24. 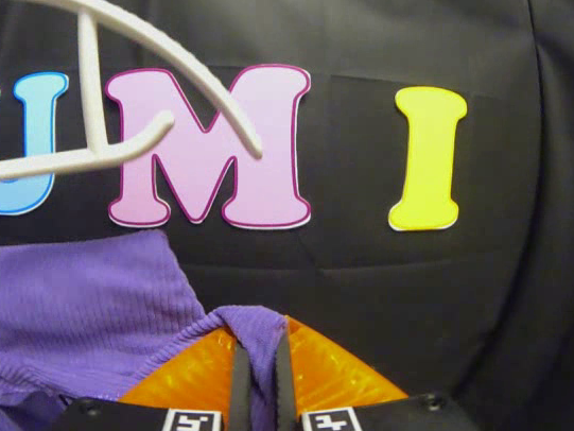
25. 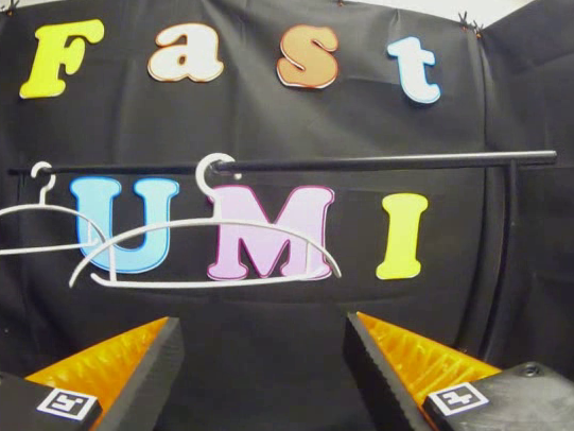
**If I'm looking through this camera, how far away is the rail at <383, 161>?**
About 14.1 inches.

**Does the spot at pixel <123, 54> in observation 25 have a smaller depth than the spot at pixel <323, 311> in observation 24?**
No.

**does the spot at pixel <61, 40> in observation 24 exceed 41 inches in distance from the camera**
No.

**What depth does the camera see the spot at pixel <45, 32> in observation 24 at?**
About 16.5 inches.

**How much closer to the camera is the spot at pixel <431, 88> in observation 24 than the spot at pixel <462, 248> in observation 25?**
19.5 inches.

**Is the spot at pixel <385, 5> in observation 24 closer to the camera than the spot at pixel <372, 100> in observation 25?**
Yes.

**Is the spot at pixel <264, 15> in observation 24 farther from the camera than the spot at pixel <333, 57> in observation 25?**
No.

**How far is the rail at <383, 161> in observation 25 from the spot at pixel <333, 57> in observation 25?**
About 29.6 inches.

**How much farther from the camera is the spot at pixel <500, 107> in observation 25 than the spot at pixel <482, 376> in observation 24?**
10.0 inches.

